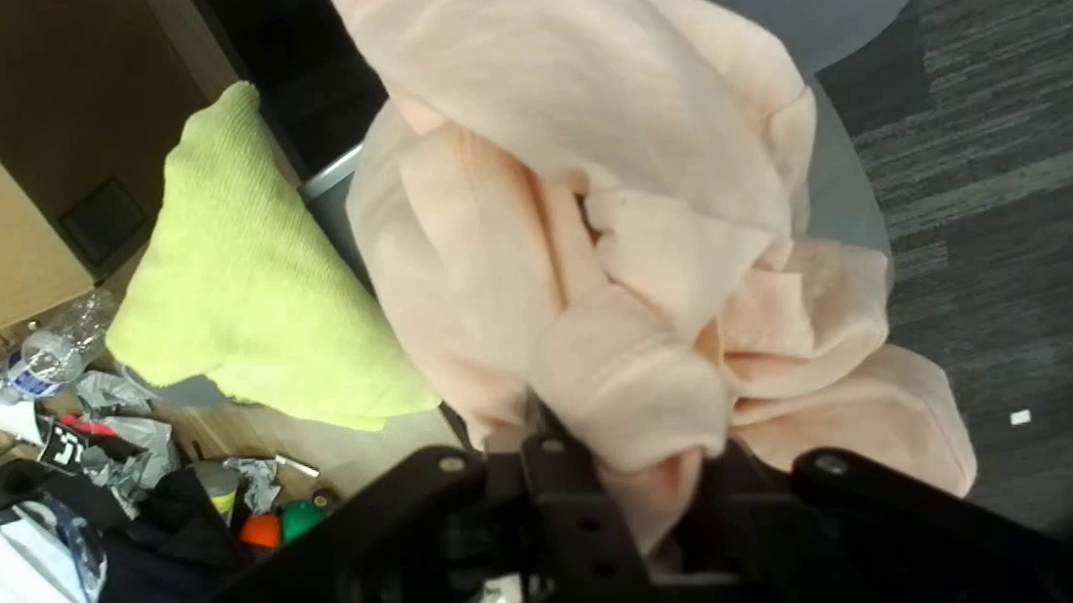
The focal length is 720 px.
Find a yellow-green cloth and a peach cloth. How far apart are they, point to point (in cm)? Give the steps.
Yellow-green cloth: pixel (248, 311), depth ≈ 31.4 cm
Peach cloth: pixel (600, 272), depth ≈ 15.0 cm
Gap in the image plane ≈ 12.3 cm
Depth gap = 31.4 − 15.0 = 16.4 cm
Distance = √(gap in the image plane² + depth gap²) = √(12.3² + 16.4²) = 20.5 cm
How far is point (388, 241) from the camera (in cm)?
16.7
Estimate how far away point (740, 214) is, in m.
0.15
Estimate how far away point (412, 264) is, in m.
0.16
